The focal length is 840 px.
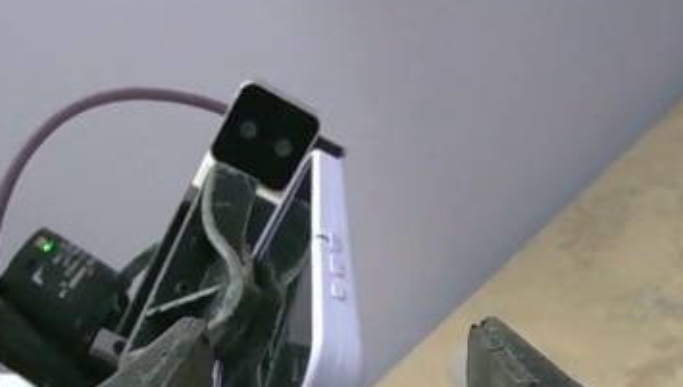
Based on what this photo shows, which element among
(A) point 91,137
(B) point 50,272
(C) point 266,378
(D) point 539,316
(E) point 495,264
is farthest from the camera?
(E) point 495,264

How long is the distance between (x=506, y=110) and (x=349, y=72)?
0.168m

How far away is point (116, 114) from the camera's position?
0.759 m

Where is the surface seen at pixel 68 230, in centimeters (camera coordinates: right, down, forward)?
(-24.8, 3.4, 75.8)

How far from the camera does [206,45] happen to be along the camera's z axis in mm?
774

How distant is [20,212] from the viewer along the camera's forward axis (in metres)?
0.746

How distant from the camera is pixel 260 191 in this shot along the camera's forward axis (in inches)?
14.33

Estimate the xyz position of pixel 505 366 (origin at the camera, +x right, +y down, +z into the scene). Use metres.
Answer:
(0.023, 0.024, 0.114)

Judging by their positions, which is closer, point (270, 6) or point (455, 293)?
point (270, 6)

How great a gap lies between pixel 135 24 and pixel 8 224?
0.211 meters

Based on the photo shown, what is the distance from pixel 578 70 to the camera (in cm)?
86.5

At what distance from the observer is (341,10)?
80.1 cm

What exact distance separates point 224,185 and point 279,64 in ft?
1.516

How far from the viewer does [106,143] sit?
760 millimetres

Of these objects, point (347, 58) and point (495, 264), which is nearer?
point (347, 58)

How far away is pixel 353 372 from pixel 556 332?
53.9 cm

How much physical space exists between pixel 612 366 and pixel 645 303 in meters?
0.064

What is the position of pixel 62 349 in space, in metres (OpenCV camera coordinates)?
(-0.130, 0.073, 0.387)

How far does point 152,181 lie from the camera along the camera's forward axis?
77.3cm

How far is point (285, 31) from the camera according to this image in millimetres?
791

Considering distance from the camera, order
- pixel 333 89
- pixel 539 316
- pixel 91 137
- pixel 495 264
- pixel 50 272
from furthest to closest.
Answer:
pixel 495 264, pixel 333 89, pixel 91 137, pixel 539 316, pixel 50 272

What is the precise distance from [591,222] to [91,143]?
46.4 centimetres

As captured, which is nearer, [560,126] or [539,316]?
[539,316]
